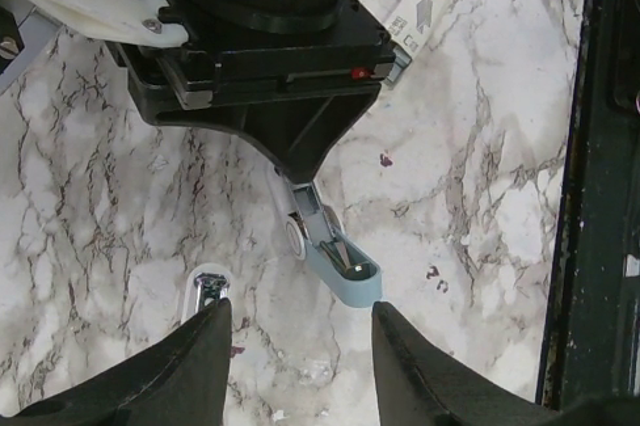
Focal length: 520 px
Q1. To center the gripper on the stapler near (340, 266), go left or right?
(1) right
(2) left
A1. (1)

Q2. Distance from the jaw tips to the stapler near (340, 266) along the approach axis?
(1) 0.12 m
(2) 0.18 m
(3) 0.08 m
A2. (3)

